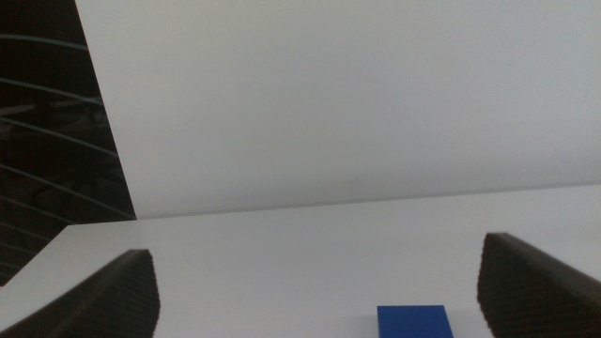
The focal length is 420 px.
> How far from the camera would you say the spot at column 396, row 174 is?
The spot at column 396, row 174 is at a depth of 0.644 m.
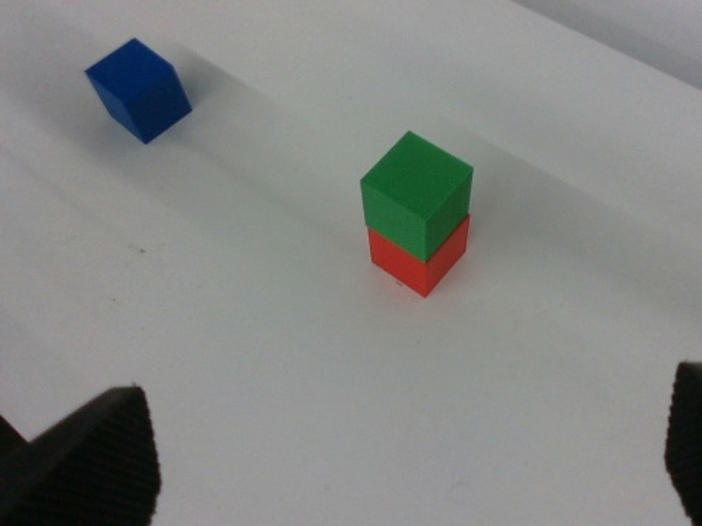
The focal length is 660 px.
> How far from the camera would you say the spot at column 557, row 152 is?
The spot at column 557, row 152 is at a depth of 0.518 m.
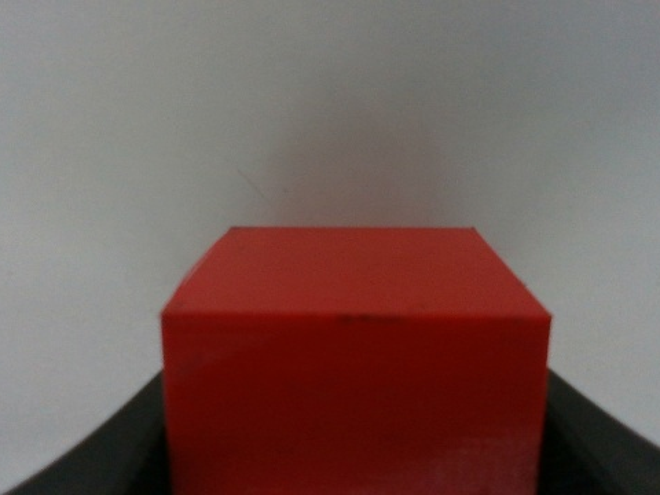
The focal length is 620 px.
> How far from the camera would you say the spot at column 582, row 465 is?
The spot at column 582, row 465 is at a depth of 0.091 m.
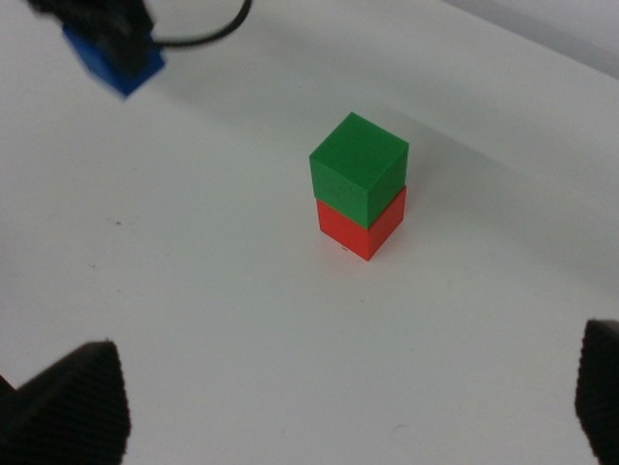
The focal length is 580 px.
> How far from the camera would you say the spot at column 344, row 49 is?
The spot at column 344, row 49 is at a depth of 0.583 m.
